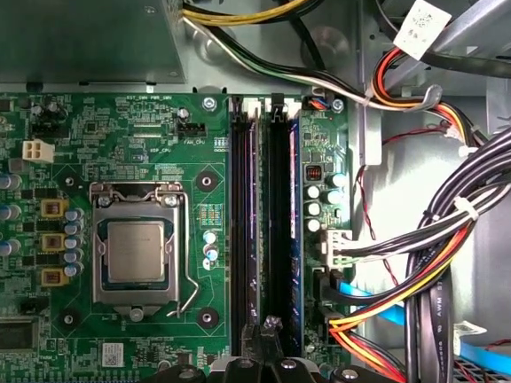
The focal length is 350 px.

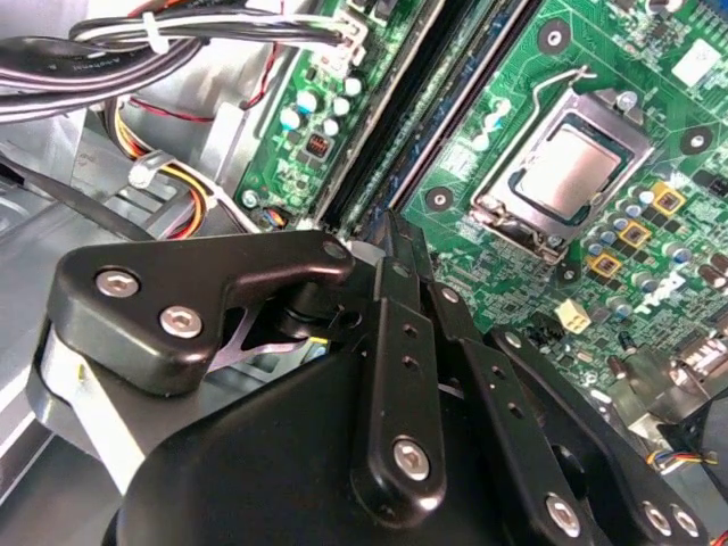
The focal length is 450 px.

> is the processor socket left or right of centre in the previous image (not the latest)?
left
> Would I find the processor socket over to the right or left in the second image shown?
right
